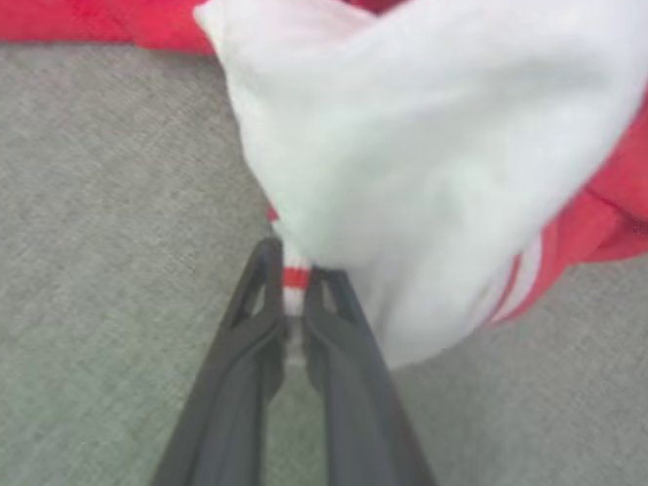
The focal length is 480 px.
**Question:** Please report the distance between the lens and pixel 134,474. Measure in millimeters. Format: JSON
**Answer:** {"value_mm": 125}

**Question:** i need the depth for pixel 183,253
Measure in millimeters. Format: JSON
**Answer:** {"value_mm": 135}

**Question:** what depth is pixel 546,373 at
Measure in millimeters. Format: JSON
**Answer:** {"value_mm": 134}

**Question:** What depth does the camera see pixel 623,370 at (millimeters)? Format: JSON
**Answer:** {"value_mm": 135}

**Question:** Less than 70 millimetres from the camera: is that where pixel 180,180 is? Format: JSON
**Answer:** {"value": false}

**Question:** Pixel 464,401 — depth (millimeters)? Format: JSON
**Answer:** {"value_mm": 132}

